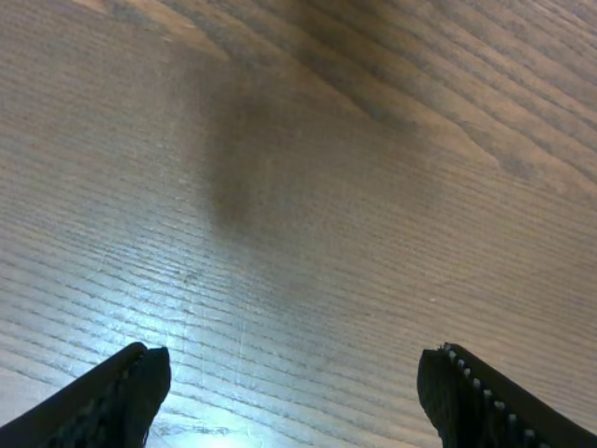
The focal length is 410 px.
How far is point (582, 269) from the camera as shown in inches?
9.69

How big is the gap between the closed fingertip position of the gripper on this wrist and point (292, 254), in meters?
0.120

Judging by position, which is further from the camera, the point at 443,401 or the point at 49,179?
the point at 49,179

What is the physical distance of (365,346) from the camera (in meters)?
0.225

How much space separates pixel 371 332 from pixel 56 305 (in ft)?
0.532

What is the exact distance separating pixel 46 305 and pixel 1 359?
33mm

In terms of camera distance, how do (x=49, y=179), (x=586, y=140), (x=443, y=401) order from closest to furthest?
(x=443, y=401) < (x=49, y=179) < (x=586, y=140)

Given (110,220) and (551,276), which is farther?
(551,276)

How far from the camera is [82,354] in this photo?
19.8 centimetres

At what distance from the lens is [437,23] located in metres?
0.218

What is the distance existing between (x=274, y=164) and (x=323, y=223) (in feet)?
0.132

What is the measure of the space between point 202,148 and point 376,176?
0.303 feet

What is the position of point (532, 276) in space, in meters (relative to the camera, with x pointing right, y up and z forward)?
(0.140, -0.032, 0.240)

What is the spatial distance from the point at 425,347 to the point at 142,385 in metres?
0.179

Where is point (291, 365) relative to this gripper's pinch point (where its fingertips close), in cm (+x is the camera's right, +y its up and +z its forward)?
(-0.2, -4.2, 12.3)

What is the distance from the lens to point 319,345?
220 millimetres

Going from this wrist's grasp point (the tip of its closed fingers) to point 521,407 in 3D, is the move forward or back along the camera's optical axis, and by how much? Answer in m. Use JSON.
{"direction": "back", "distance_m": 0.029}

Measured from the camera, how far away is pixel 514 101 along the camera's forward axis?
230mm

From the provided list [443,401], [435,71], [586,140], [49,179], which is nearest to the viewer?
[443,401]

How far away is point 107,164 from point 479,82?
0.664ft

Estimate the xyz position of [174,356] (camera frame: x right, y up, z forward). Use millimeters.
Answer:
(-63, -68, 206)

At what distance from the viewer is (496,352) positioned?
24.0 cm

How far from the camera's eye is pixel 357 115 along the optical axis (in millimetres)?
214

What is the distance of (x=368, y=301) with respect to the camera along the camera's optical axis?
22.3 centimetres

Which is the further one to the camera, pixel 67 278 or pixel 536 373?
pixel 536 373

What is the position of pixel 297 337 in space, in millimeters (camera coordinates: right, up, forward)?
(0, -61, 217)

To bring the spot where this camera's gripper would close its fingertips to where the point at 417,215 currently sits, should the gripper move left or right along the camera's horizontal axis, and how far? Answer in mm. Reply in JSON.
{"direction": "right", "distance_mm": 67}
